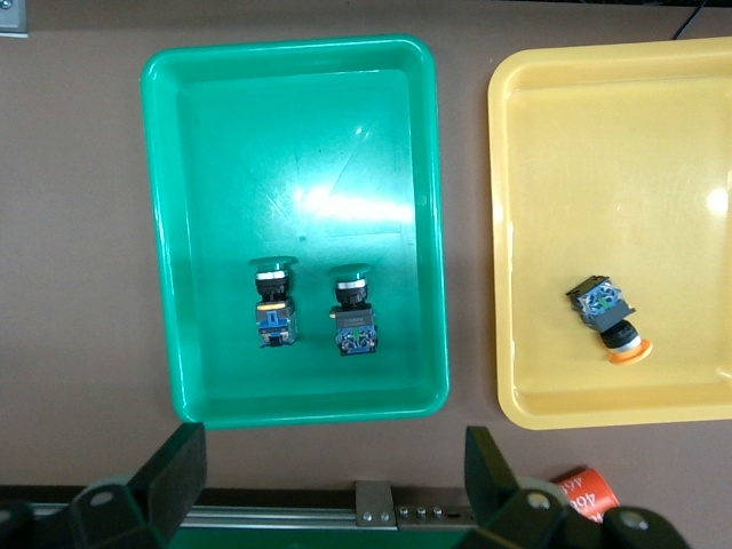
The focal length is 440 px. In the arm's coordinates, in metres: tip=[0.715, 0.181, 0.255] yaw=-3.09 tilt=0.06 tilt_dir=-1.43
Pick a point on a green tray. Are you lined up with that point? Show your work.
Green tray: at (295, 149)
Going straight down, the gripper lands at: (355, 330)
Offset right in the picture ≈ -0.054 m
Offset up in the picture ≈ 0.163 m
Picture right, in the arm's axes = (cos(yaw), sin(yaw)) = (cos(-3.09), sin(-3.09)) = (-0.999, -0.052)
Picture up, in the arm's axes = (-sin(yaw), cos(yaw)) = (0.052, -0.999)
Move = offset right * picture right + offset up * picture up = -0.054 * (-0.999, -0.052) + 0.163 * (0.052, -0.999) = (0.062, -0.160) m
Goal = tip + move = (0.715, 0.181) + (0.062, -0.160) = (0.777, 0.021) m
Distance to move = sqrt(0.062^2 + (-0.160)^2) = 0.172 m
Lined up (within 0.02 m)? 0.172 >= 0.02, so no
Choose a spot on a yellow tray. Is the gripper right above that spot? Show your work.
Yellow tray: at (611, 136)
Going straight down, the gripper lands at: (355, 330)
Offset right in the picture ≈ 0.235 m
Offset up in the picture ≈ 0.171 m
Picture right, in the arm's axes = (cos(yaw), sin(yaw)) = (cos(-3.09), sin(-3.09)) = (-0.999, -0.052)
Picture up, in the arm's axes = (-sin(yaw), cos(yaw)) = (0.052, -0.999)
Move = offset right * picture right + offset up * picture up = 0.235 * (-0.999, -0.052) + 0.171 * (0.052, -0.999) = (-0.226, -0.183) m
Goal = tip + move = (0.715, 0.181) + (-0.226, -0.183) = (0.489, -0.002) m
Distance to move = sqrt((-0.226)^2 + (-0.183)^2) = 0.291 m
Lined up (within 0.02 m)? 0.291 >= 0.02, so no
